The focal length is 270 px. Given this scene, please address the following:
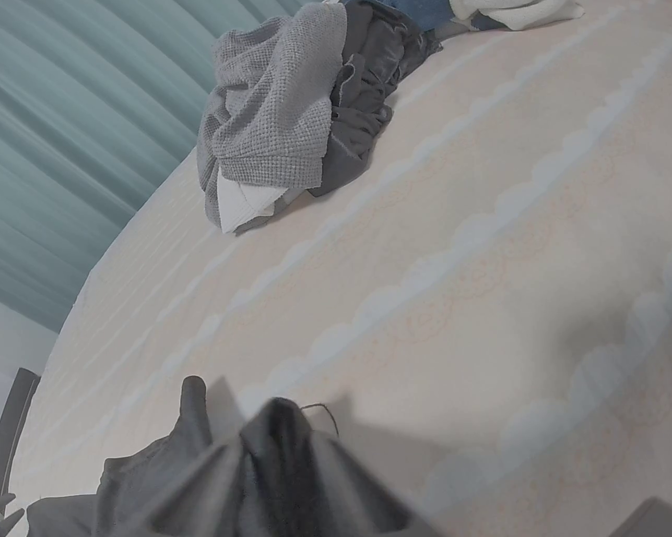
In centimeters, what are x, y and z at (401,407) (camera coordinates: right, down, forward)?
(2.7, 5.1, 9.5)

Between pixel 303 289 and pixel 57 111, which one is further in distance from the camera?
pixel 57 111

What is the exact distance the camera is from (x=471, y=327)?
101 millimetres

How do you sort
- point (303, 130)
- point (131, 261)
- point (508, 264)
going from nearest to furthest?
point (508, 264) < point (303, 130) < point (131, 261)

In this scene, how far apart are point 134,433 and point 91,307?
0.643 m

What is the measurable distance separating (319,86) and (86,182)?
65.46 inches

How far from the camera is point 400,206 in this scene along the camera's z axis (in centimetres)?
15.8

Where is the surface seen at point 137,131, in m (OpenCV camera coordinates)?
(-0.959, -0.735, 1.063)

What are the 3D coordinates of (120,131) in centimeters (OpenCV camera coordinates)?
(-104.1, -74.3, 102.6)

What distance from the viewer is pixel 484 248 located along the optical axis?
117 millimetres

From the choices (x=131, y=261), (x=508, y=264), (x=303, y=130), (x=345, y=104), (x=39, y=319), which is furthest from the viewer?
(x=39, y=319)

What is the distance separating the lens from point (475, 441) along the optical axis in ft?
0.252

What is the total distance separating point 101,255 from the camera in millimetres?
1363

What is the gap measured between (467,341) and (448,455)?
41 millimetres

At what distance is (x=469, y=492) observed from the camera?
0.222 feet

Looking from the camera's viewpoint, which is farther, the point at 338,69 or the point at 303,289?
the point at 338,69

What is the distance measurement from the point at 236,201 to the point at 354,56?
0.521ft

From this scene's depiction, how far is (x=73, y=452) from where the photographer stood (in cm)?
19.4

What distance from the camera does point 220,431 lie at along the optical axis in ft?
0.407

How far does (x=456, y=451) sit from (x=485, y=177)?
0.129m

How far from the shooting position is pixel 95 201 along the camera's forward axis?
1163 millimetres

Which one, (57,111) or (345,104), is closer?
(345,104)

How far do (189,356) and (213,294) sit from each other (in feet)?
0.186
